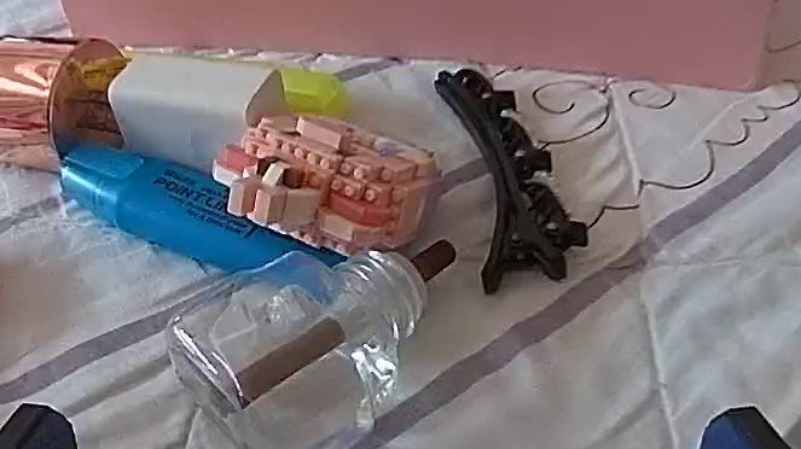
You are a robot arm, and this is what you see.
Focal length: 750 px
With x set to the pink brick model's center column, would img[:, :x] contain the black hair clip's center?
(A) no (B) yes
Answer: A
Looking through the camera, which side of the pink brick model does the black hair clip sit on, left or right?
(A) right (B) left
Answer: A
